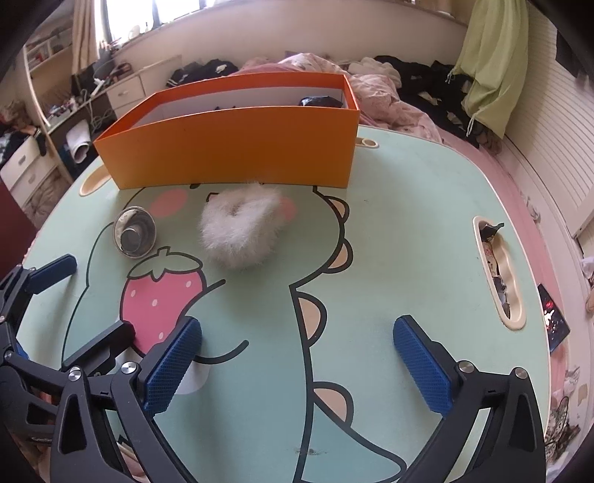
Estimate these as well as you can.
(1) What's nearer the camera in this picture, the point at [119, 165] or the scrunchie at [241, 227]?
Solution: the scrunchie at [241, 227]
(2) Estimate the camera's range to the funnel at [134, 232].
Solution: 13.6 cm
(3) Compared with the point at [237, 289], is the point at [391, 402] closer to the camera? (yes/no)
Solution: yes
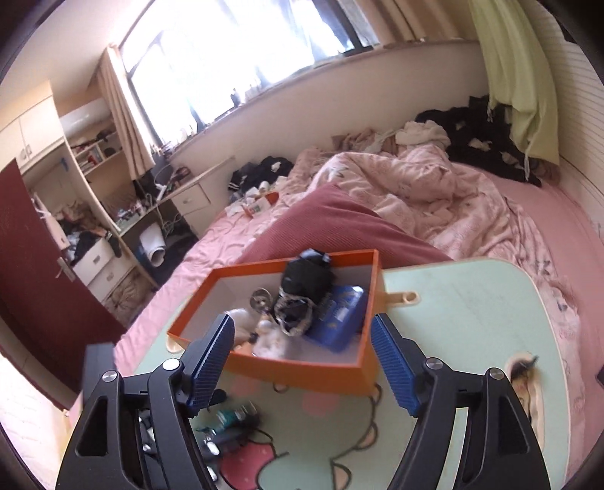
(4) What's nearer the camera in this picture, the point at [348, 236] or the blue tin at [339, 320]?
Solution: the blue tin at [339, 320]
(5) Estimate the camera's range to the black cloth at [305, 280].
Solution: 21.7 cm
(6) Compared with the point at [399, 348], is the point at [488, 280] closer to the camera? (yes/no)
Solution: no
